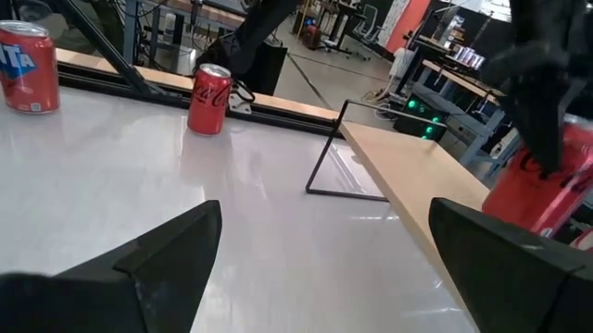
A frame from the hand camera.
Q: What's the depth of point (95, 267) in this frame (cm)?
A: 6.0
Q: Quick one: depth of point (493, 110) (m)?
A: 2.858
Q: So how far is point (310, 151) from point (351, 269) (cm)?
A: 31.3
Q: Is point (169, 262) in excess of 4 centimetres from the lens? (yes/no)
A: Yes
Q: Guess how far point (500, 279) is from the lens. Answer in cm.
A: 7.4
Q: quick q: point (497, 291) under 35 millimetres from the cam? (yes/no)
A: No
